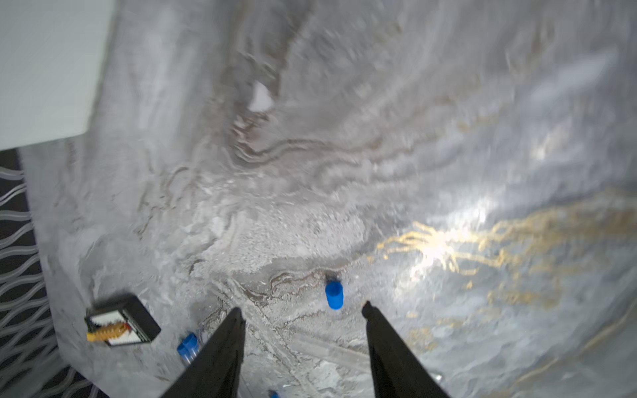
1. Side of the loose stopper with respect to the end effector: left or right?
right
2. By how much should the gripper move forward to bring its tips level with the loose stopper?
76 mm
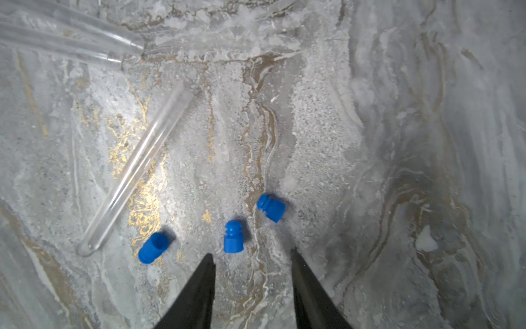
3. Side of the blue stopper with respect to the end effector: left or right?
left
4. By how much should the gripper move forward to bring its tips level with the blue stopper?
40 mm
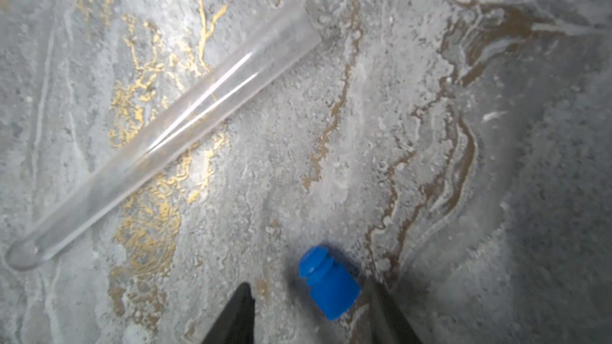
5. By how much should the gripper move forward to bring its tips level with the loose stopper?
6 mm
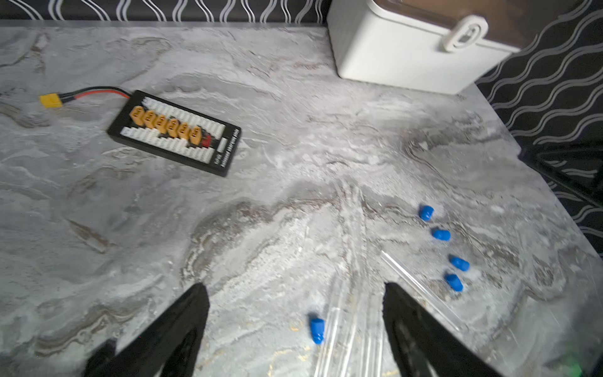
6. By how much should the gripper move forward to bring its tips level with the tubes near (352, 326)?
93 mm
